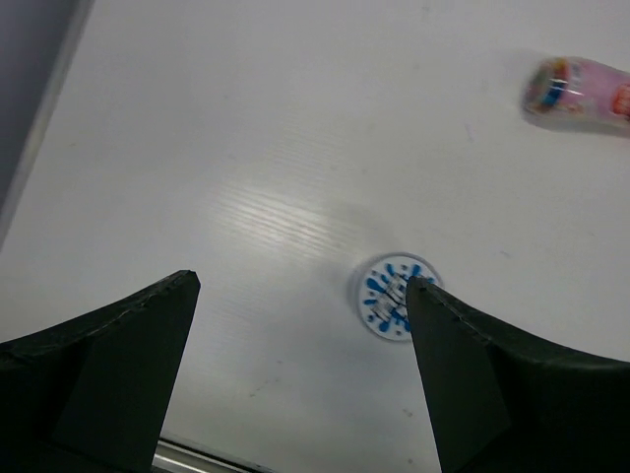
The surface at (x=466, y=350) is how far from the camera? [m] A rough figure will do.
0.09
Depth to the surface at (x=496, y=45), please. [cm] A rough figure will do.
35
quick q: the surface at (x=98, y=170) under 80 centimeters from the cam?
yes
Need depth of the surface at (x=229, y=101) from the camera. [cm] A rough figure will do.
35
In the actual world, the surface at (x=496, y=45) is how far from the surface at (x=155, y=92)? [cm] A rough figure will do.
31
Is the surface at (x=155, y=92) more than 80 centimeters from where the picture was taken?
no
